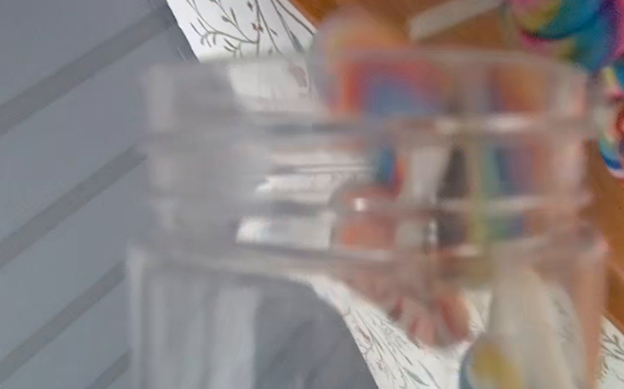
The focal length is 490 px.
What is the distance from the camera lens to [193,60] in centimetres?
33.2

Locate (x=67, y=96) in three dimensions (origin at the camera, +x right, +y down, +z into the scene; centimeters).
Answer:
(-13.7, -5.1, 29.9)

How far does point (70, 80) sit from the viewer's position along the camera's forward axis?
297 millimetres

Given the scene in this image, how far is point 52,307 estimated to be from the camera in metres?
0.327

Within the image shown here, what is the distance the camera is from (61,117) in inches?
11.82

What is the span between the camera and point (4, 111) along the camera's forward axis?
0.930ft

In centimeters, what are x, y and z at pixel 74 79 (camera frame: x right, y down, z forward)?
(-13.3, -6.1, 29.9)

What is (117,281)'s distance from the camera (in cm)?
34.7

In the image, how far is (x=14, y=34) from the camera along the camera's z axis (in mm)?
277

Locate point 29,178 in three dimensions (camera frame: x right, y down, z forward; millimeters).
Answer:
(-159, -8, 299)

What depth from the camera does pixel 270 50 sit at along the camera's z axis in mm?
238

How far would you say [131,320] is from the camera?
0.361 m
